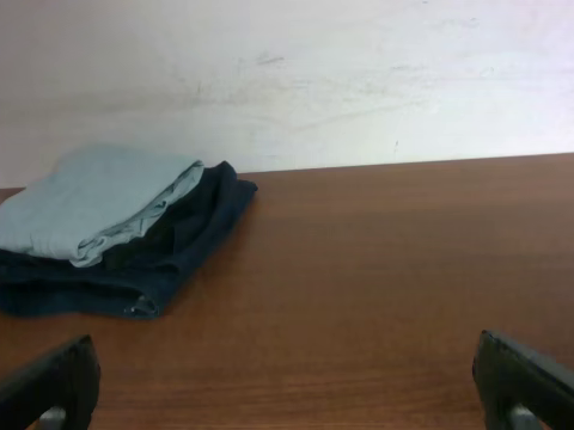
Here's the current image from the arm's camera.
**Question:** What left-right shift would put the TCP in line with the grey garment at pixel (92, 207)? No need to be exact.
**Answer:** left: 21 cm

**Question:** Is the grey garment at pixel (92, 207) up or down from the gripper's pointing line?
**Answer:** down

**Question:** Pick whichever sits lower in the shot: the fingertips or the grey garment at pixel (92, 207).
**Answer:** the fingertips

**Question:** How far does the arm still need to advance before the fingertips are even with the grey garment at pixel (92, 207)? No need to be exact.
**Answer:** about 30 cm

